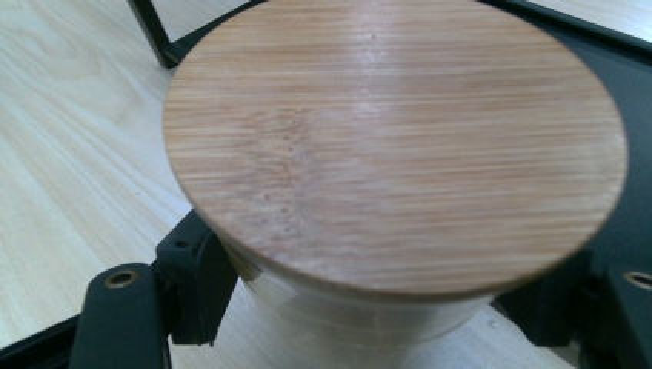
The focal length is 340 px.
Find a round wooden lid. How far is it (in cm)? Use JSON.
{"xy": [394, 139], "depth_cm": 5.2}
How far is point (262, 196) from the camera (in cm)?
4.7
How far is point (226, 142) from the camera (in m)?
0.051
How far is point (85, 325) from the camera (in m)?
0.053
